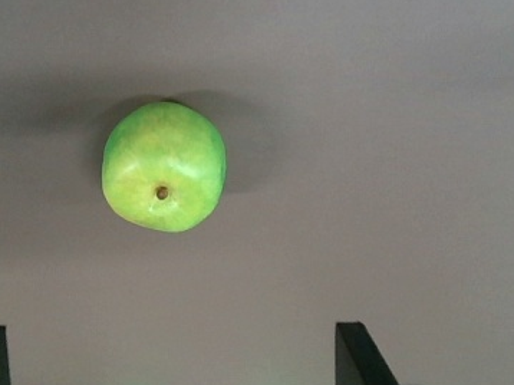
Query: if the hand moves 3.4 in straight ahead, does it still fall short of the green apple
Format: JSON
Result: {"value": true}
Query: Gripper frame: the green apple's up/down offset from the tool axis, in inches? Format: JSON Count down as positive.
Result: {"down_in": -1}
Query: For alignment with the green apple, is a left correction of the hand required? Format: JSON
Result: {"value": true}
